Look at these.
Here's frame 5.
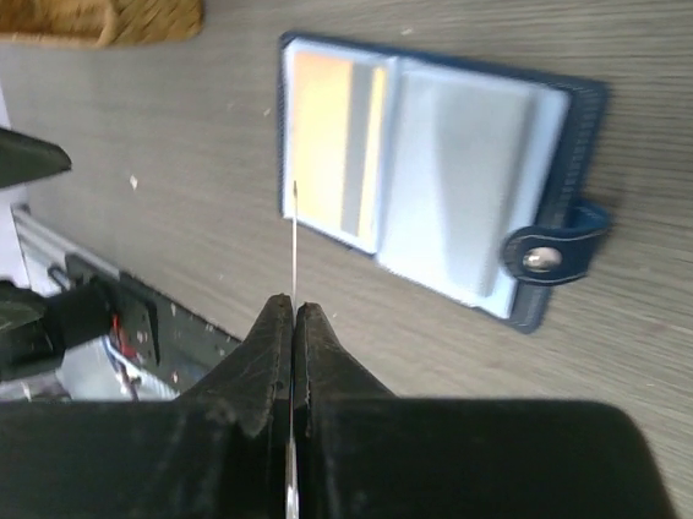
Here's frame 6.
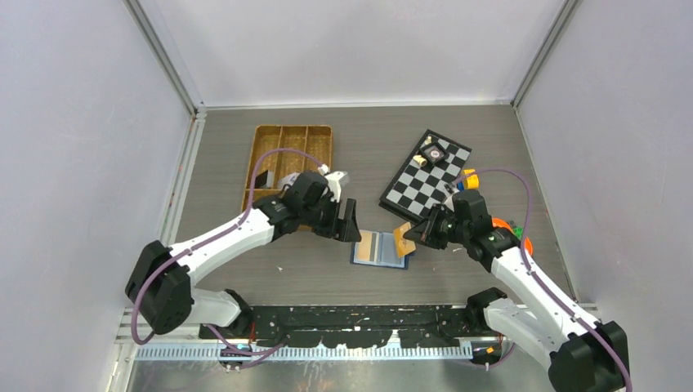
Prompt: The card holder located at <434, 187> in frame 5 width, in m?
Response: I'd put it at 0.099m.

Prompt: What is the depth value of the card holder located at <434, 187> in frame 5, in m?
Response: Close to 0.227m.

